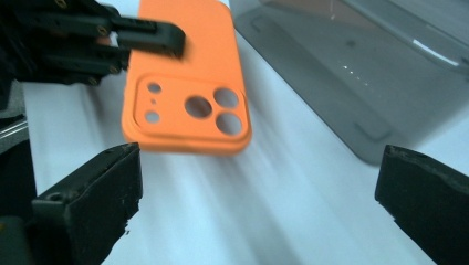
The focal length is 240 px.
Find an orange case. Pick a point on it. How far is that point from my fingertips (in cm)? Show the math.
Where the fingertips would meet: at (253, 146), depth ≈ 11.2 cm
Orange case: at (186, 113), depth ≈ 13.6 cm
Forward = object depth - fingertip depth = 13.6 - 11.2 = 2.4 cm
Right of the fingertips ≈ -3.6 cm
Down from the fingertips ≈ -1.7 cm
Straight-line distance = √(forward² + right² + down²) = √(2.4² + (-3.6)² + (-1.7)²) = 4.6 cm
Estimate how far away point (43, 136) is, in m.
0.229
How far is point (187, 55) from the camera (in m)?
0.161
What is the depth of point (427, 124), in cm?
18.9
